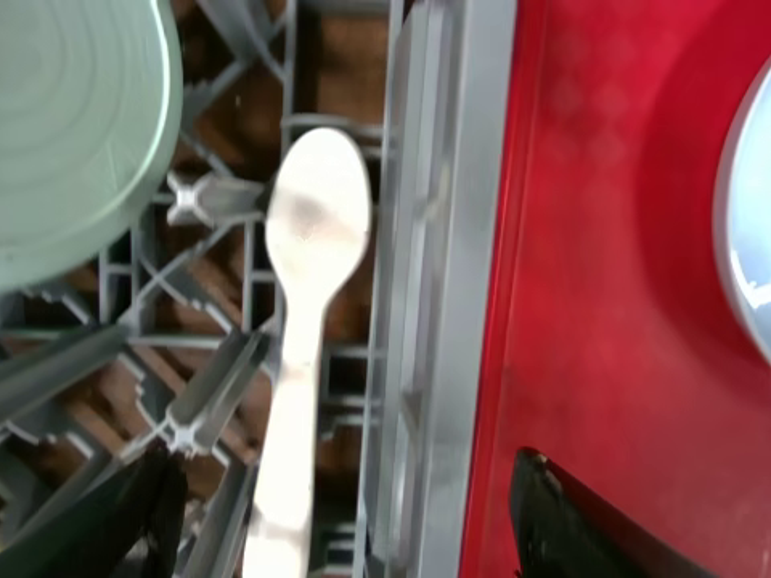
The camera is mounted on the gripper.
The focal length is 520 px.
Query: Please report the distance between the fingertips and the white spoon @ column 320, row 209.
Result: Approximately 90 millimetres.
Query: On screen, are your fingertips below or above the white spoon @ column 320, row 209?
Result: Below.
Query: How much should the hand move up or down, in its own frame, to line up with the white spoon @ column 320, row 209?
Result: Up: 23 millimetres.
